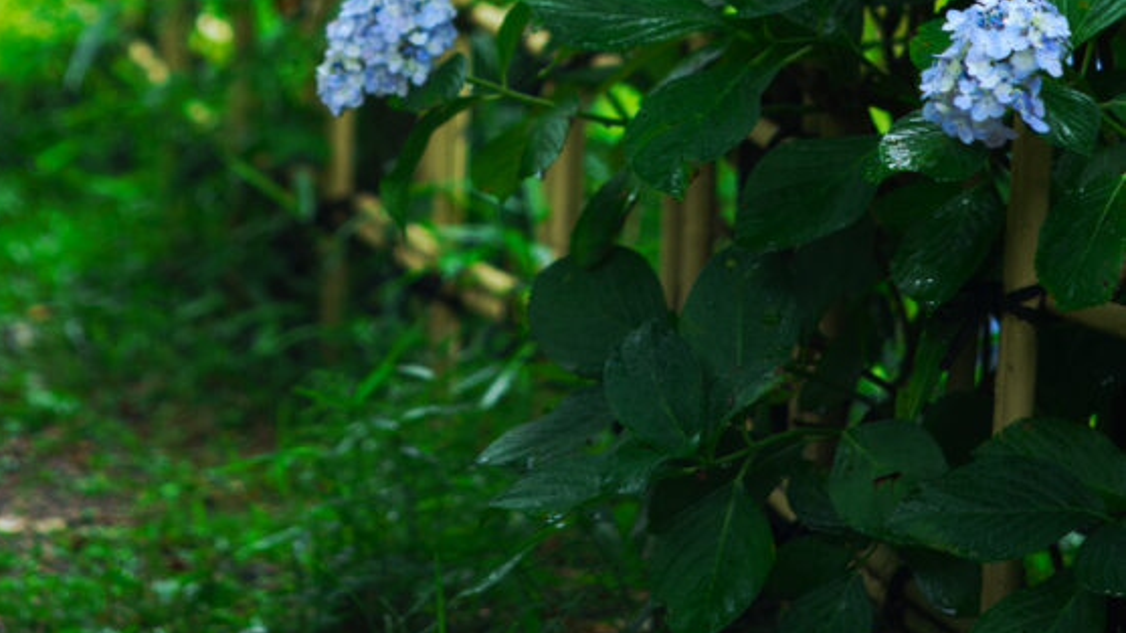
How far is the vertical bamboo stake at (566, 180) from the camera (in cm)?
369.6
